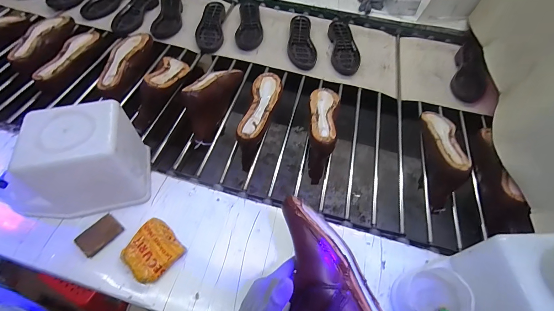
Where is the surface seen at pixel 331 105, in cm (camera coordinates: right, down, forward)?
(14.1, -12.9, 70.8)

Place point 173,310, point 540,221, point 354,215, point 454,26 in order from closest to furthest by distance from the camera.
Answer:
point 173,310 → point 540,221 → point 354,215 → point 454,26

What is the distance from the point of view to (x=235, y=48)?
3.017 ft

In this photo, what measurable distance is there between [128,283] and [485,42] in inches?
43.90

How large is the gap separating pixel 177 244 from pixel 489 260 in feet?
1.611

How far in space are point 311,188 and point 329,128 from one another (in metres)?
0.238

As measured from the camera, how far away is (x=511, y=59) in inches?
27.82

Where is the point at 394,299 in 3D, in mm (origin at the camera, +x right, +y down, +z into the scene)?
(199, 244, 465)

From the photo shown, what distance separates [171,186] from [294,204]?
29.9cm

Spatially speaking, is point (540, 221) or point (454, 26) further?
point (454, 26)

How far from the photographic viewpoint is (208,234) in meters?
0.525

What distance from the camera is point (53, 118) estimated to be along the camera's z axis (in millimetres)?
458

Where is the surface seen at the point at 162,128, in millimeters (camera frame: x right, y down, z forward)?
(-300, -71, 724)

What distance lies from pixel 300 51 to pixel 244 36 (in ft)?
0.680

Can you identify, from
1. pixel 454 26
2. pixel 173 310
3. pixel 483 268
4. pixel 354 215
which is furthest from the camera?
pixel 454 26

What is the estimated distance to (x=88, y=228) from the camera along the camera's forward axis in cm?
51.8

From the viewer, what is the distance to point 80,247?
1.611 feet

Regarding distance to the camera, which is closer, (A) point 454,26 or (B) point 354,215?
(B) point 354,215

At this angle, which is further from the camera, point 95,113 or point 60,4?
point 60,4

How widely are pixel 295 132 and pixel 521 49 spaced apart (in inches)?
24.56

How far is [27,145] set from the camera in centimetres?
43.7

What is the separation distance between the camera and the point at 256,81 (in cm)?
73.9

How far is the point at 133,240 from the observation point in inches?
19.42
